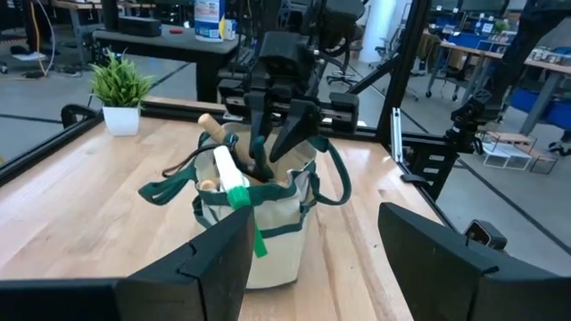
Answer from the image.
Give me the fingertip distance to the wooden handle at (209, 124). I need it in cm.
26.2 cm
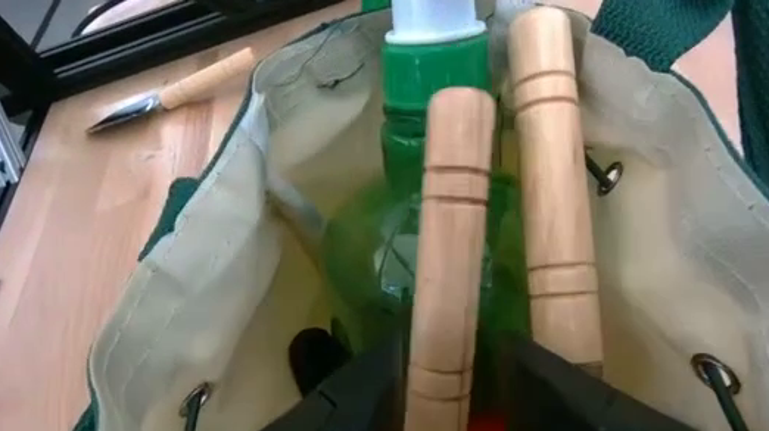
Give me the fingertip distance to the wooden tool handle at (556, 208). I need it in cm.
4.3 cm
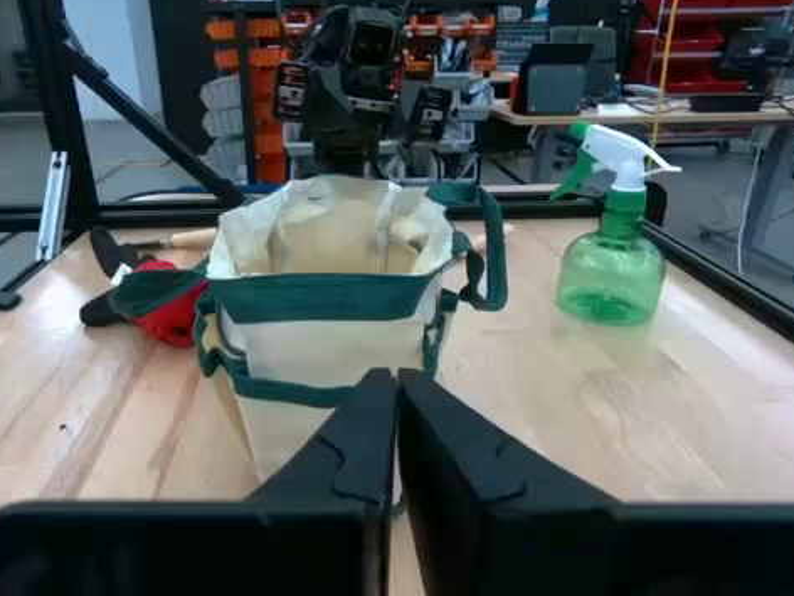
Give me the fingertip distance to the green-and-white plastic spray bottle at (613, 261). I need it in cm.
42.6 cm
